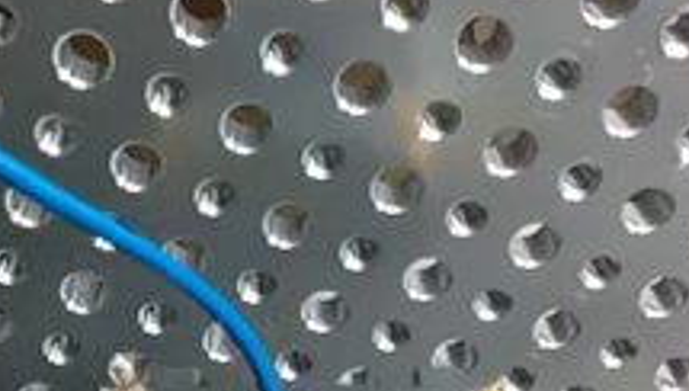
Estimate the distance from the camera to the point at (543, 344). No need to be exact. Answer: Approx. 19 cm.
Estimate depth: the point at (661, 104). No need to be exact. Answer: Approx. 17 cm.
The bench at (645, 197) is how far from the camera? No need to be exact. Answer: Approx. 18 cm.
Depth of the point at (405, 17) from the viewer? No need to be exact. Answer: Approx. 16 cm.
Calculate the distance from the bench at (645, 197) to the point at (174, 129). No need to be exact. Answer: Approx. 9 cm.
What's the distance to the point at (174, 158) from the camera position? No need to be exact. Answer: Approx. 16 cm.
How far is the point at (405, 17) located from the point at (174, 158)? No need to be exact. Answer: Approx. 4 cm.
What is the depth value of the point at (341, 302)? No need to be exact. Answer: Approx. 18 cm.
